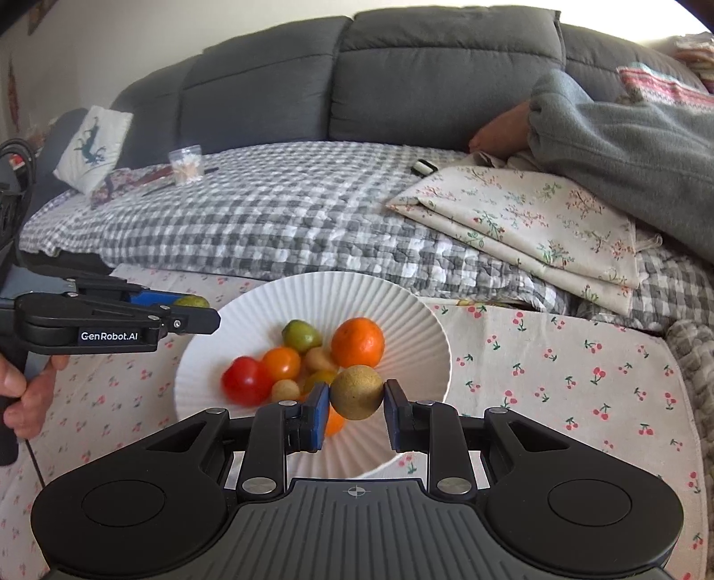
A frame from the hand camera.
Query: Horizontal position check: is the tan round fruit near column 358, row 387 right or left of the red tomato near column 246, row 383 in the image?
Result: right
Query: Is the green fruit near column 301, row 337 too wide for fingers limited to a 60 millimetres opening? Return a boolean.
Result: false
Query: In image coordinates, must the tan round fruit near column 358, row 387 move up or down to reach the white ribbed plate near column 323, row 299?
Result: up
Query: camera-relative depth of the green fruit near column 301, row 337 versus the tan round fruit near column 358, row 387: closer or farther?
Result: farther
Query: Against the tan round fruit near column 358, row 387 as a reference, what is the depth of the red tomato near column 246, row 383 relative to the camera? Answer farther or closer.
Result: farther
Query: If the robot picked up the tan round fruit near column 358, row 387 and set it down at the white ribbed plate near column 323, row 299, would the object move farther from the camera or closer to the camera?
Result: farther
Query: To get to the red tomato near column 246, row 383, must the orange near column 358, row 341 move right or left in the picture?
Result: left
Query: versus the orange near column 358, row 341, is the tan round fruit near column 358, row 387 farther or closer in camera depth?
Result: closer
